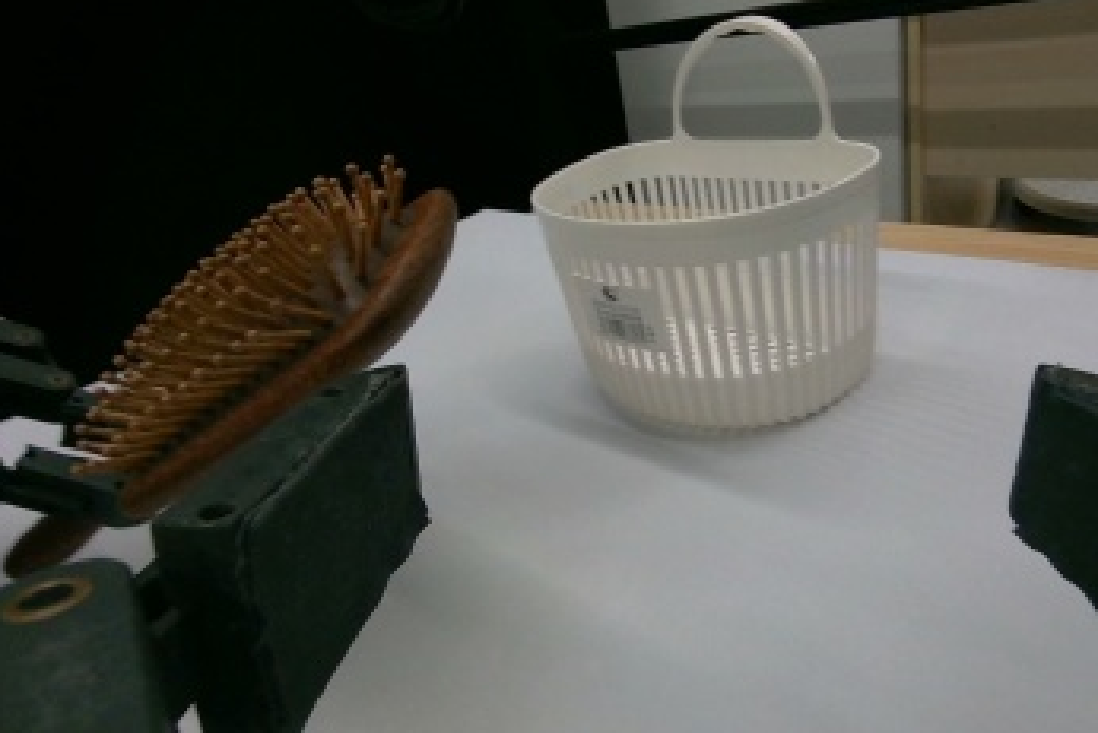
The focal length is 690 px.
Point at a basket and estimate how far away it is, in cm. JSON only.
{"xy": [712, 233], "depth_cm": 24.7}
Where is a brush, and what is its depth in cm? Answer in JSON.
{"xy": [290, 309], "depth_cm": 18.6}
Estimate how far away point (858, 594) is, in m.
0.214
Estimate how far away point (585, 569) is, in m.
0.245
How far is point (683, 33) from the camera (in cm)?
126.9
